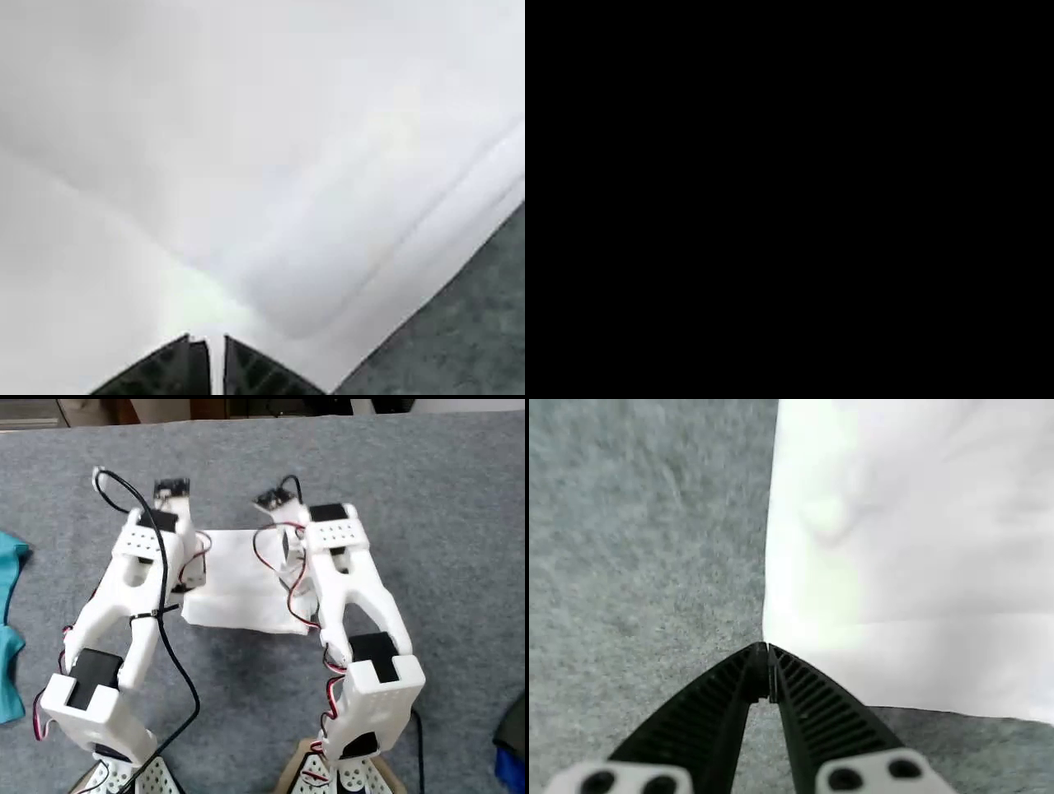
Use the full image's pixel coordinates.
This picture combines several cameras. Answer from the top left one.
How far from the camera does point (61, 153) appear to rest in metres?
0.168

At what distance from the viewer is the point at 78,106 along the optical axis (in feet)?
0.540

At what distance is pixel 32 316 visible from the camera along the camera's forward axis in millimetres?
172

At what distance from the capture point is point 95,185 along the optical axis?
0.558 ft

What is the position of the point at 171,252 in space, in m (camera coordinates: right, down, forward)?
(-0.021, 0.013, 0.173)

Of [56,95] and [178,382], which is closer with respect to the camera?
[178,382]

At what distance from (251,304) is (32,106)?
6.6cm

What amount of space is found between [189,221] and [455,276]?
6.0 cm

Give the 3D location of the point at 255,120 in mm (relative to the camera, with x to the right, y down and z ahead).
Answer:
(-2, -16, 162)

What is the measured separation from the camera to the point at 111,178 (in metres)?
0.169

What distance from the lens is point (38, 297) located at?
6.78 inches

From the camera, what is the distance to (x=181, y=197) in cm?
16.9

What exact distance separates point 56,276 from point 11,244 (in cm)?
1.2

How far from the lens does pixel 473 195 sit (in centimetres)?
15.6

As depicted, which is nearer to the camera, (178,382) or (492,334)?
(178,382)

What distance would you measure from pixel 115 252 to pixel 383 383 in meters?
0.070
